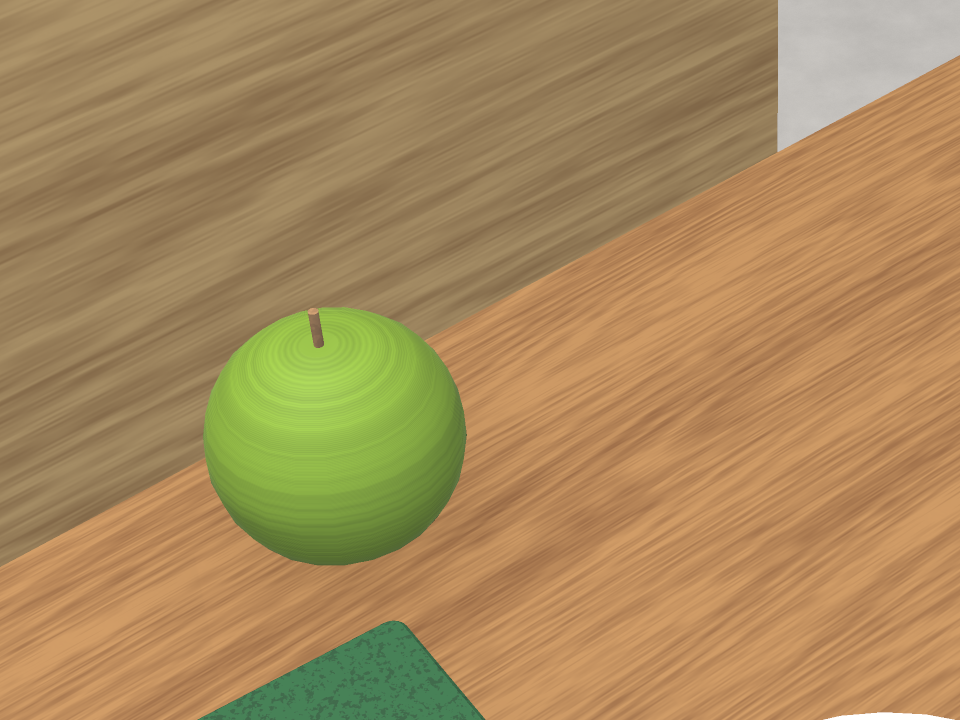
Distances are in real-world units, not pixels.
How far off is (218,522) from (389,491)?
0.221ft

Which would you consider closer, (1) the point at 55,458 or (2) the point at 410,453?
(2) the point at 410,453

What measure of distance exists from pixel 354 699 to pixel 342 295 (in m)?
0.556

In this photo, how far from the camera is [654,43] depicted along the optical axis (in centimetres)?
103.0

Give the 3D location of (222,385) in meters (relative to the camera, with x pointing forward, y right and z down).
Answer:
(0.508, -0.061, 0.006)

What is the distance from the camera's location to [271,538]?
505 mm

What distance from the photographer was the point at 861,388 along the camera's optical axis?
0.561 m

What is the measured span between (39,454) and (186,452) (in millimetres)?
77

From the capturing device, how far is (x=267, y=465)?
0.493 metres

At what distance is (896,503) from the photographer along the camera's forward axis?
528 mm

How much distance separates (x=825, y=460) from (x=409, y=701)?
0.493 ft

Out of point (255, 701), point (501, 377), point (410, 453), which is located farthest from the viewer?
point (501, 377)

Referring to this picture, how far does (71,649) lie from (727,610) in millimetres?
158

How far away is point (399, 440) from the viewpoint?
1.622 feet

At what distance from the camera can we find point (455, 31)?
3.111ft

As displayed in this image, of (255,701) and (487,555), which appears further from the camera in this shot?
(487,555)

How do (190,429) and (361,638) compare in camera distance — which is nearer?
(361,638)

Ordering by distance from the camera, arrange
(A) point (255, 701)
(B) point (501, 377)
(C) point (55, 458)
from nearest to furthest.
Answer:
(A) point (255, 701) → (B) point (501, 377) → (C) point (55, 458)

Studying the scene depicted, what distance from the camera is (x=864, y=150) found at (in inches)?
25.21

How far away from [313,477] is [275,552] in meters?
0.035

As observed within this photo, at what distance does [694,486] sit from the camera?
0.539 meters

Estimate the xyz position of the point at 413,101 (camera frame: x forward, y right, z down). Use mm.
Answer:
(954, -30, -115)

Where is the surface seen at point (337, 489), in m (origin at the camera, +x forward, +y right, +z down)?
(0.492, -0.033, 0.030)
